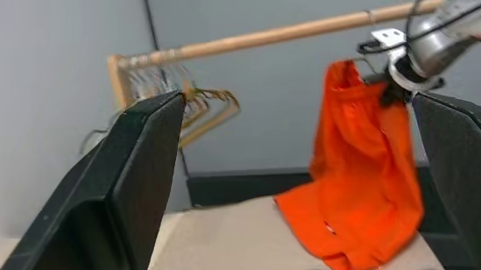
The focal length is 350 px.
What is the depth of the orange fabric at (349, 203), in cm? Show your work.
Real size ~ 23.9 cm
Endpoints: (326, 263), (389, 107)
Size in the image = sqrt((389 - 326)**2 + (263 - 107)**2) = 168 px
Distance = focal length * real size / size in the image = 350 * 23.9 / 168 = 49.8 cm
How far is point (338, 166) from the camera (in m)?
0.59
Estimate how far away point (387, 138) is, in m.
0.52
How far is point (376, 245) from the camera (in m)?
0.45
